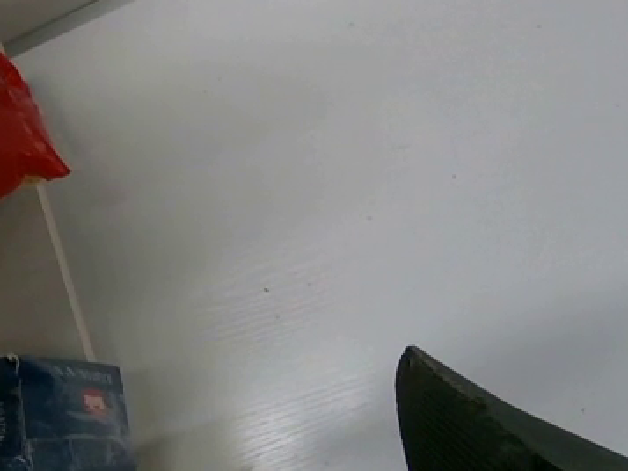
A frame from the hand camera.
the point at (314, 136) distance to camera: 21.1 in
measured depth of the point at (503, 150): 20.5 in
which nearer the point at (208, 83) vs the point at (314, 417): the point at (314, 417)
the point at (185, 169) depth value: 21.2 in
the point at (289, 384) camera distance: 19.3 in
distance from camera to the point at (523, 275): 19.6 in
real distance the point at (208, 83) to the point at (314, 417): 10.8 in
